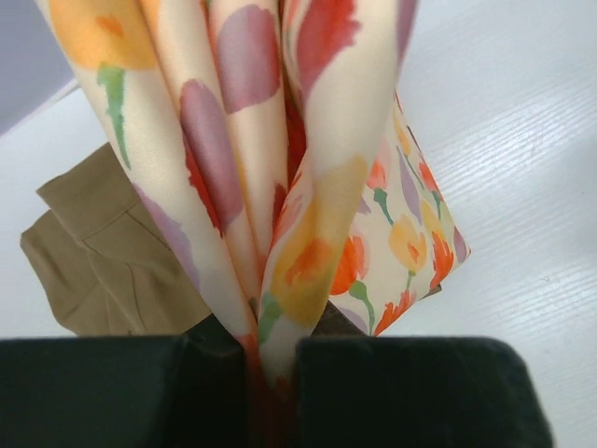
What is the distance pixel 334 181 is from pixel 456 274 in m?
0.241

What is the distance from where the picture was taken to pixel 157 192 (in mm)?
72

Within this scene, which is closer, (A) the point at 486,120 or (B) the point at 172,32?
(B) the point at 172,32

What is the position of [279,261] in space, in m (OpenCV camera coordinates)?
(-0.005, 0.007, 0.077)

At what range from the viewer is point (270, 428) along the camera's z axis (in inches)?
3.07

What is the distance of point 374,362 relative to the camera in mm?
32

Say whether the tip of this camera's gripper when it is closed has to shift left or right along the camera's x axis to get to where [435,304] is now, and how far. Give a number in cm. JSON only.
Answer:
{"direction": "right", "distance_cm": 11.0}

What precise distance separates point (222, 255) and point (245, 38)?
0.158 feet

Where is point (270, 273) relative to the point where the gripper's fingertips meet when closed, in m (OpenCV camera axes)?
(-0.001, -0.007, -0.071)

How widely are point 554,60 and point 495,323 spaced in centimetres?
20.1

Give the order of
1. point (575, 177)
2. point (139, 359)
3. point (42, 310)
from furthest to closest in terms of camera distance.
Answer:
point (42, 310), point (575, 177), point (139, 359)

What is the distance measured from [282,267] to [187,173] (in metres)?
0.027

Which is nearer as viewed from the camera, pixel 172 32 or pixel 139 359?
pixel 139 359

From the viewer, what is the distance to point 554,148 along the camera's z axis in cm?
26.8

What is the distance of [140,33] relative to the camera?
6.8 cm

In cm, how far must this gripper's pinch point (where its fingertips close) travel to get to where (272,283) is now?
7.3

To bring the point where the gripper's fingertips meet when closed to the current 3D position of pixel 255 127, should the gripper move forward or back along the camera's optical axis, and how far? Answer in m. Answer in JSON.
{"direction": "back", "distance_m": 0.065}

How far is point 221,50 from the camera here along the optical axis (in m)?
0.080

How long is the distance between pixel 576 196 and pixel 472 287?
100mm

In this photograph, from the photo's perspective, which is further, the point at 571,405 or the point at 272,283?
the point at 571,405

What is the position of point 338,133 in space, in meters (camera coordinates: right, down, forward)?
(0.007, -0.019, 0.071)

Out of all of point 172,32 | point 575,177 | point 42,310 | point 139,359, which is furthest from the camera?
point 42,310

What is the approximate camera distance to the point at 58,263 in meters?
0.311

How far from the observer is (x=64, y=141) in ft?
1.098

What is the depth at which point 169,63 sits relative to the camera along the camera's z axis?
0.073m

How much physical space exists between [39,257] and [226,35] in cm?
33.1

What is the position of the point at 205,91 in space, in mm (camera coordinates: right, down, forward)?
(-20, -29, 76)
